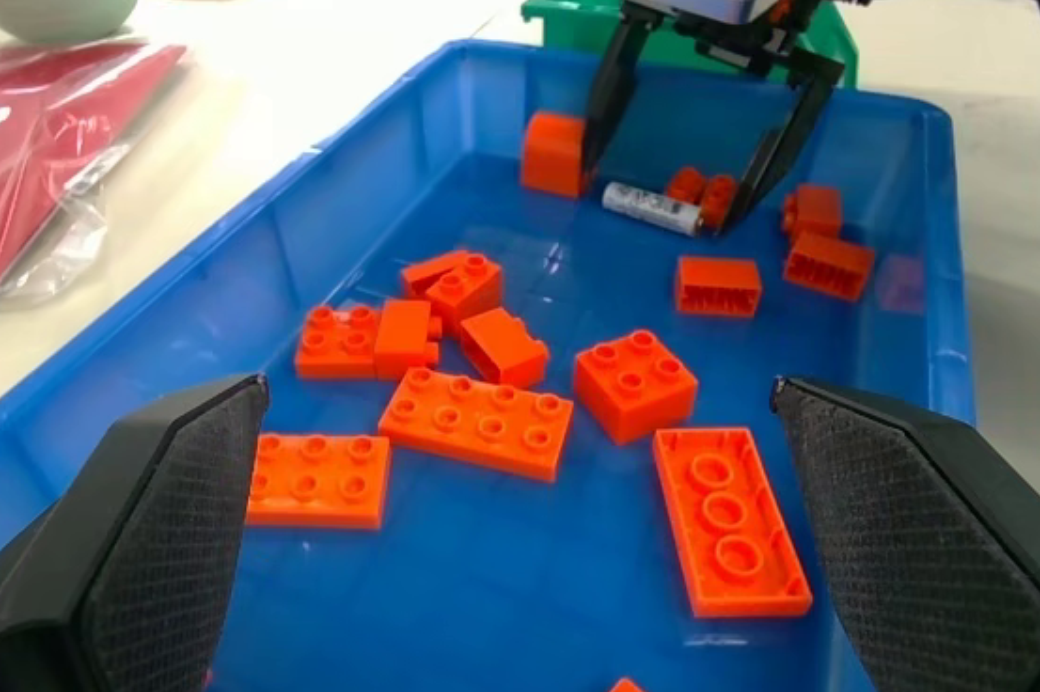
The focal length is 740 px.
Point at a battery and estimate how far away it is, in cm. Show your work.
Position in the image: (647, 207)
Endpoints: (603, 193), (700, 223)
Apparent size = sqrt((700 - 603)^2 + (223 - 193)^2) = 102 px
True size ≈ 4.7 cm
Distance = focal length * true size / apparent size = 740 * 4.7 / 102 = 34.1 cm
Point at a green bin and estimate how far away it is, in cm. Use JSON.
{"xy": [593, 15], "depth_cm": 35.1}
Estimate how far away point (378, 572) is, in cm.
21.5
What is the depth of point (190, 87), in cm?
50.2
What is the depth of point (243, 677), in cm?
19.4
